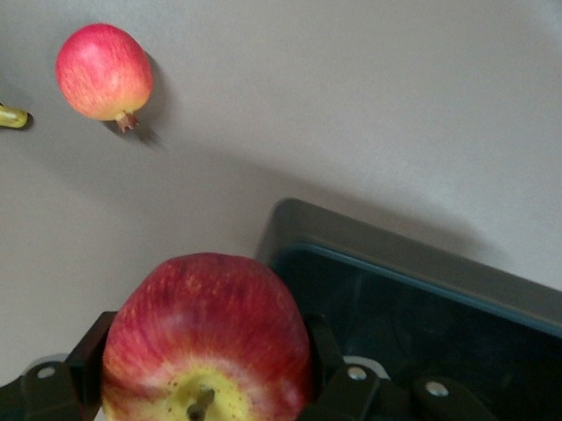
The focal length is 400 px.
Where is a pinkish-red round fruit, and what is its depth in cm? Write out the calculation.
Position in the image: (102, 65)
Endpoints: (60, 51), (149, 94)
Size in pixels = sqrt((149 - 60)**2 + (94 - 51)**2) = 99 px
Physical size ~ 7.5 cm
Distance from the camera = focal length * physical size / size in pixels = 400 * 7.5 / 99 = 30.3 cm
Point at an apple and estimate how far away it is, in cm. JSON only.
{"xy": [207, 349], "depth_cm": 11.8}
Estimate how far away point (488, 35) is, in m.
0.364
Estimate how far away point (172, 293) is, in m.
0.127
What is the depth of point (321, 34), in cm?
36.7
